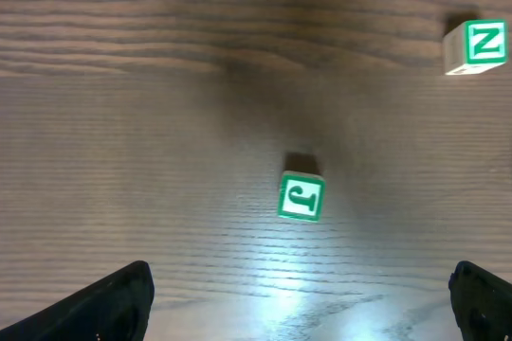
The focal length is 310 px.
How far must the jaws travel forward to reach the level of the cube at (474, 44)? A rough figure will do. -> 151 millimeters
Which vertical adjustment, up or down in the camera picture, aims the jaws straight at the cube at (474, 44)? -> Up
Is the target, the cube at (474, 44), left or right of where the fingers are? -> Right
